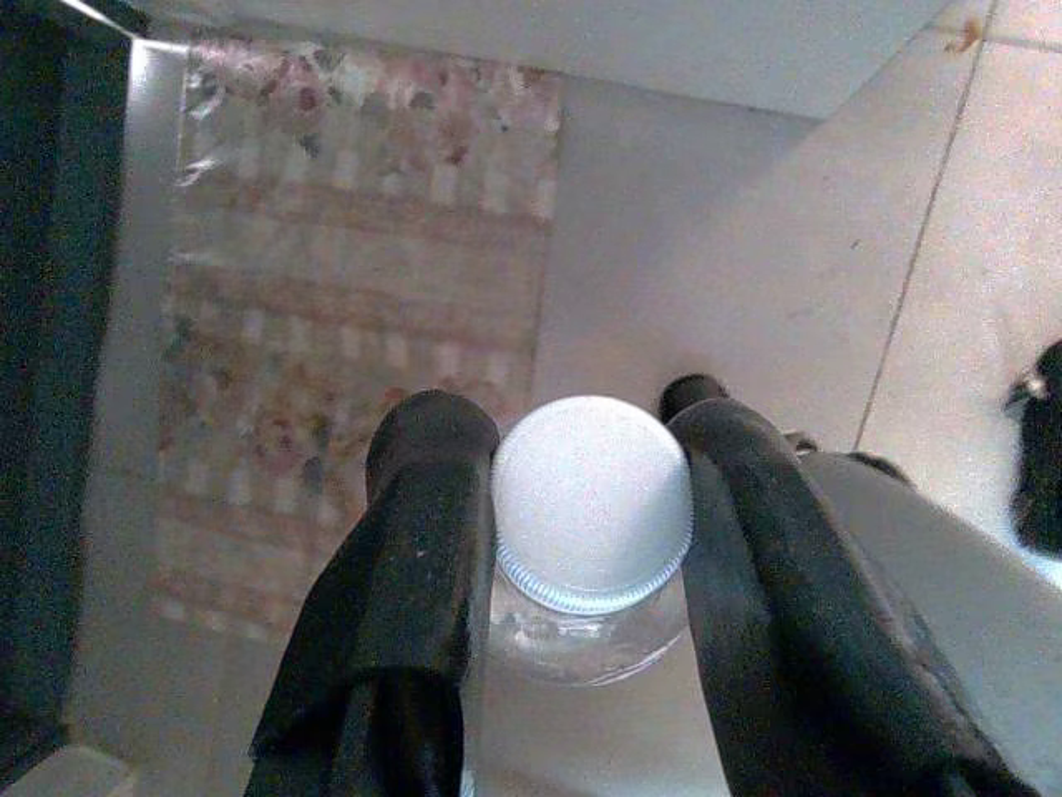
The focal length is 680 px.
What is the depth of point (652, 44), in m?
0.52
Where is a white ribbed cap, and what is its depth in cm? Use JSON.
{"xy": [591, 474], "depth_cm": 8.9}
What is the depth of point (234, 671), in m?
0.76
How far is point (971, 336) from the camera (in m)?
0.61
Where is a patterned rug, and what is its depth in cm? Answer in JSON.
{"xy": [362, 211], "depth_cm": 66.4}
